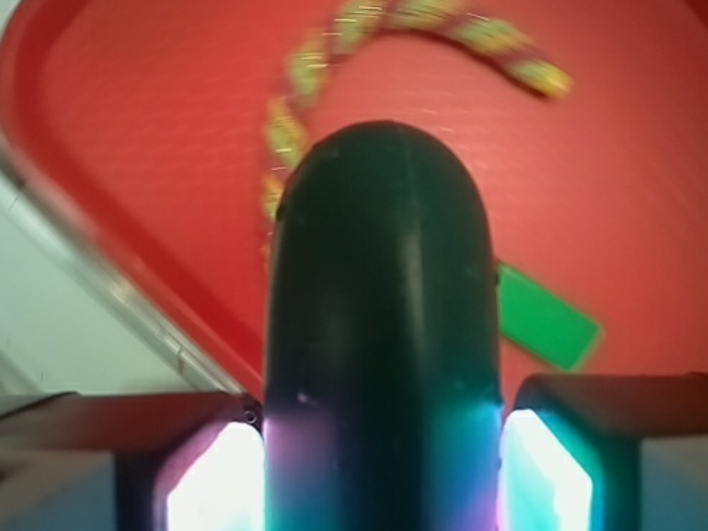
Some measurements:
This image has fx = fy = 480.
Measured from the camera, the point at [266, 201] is 25.6 centimeters away.
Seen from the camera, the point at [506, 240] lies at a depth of 26.1 centimeters.
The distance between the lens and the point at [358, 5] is 24.0 centimeters.
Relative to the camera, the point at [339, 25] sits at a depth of 24.2 centimeters.
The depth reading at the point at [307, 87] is 24.7 centimeters.
